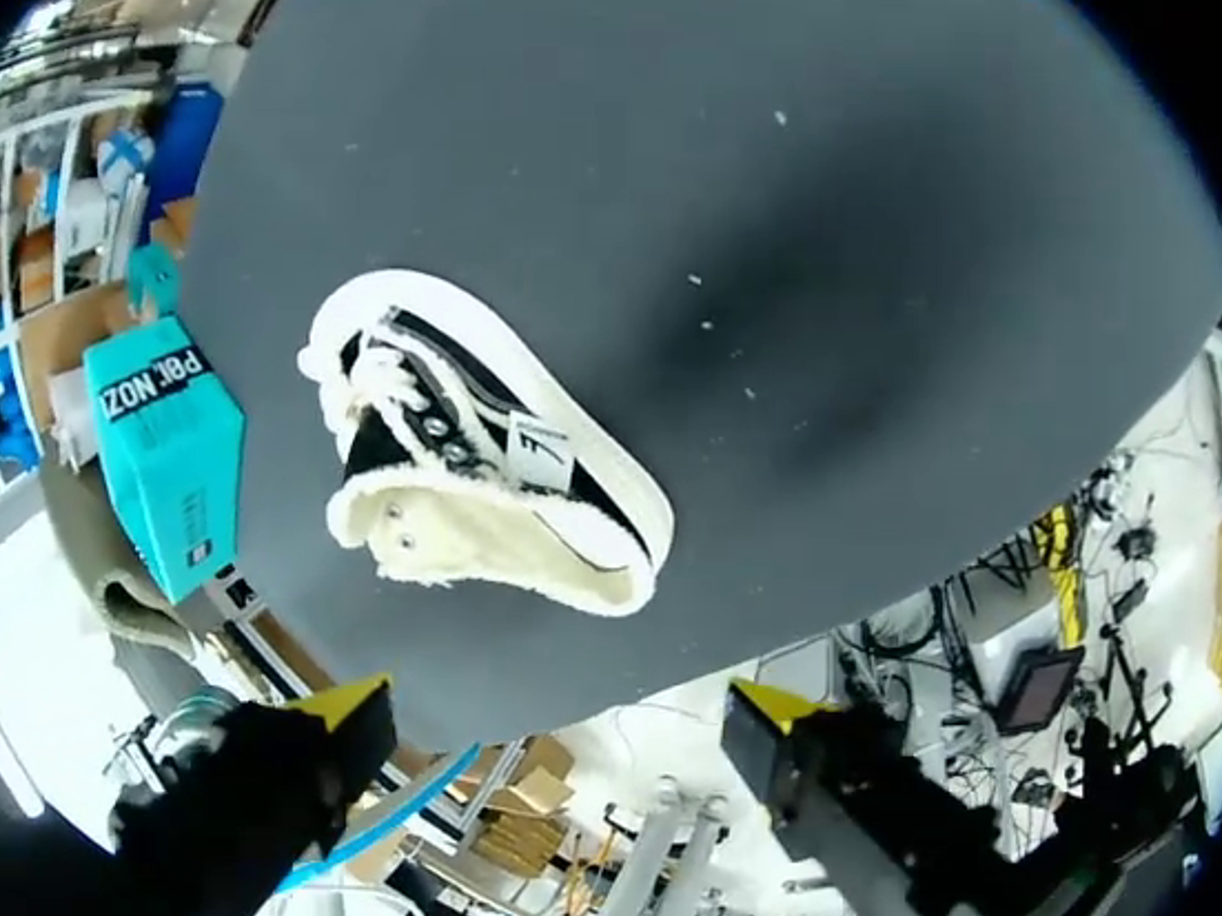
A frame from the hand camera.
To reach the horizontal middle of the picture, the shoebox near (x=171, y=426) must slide right.
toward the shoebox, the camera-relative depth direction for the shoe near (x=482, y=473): farther
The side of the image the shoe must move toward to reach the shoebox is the left.
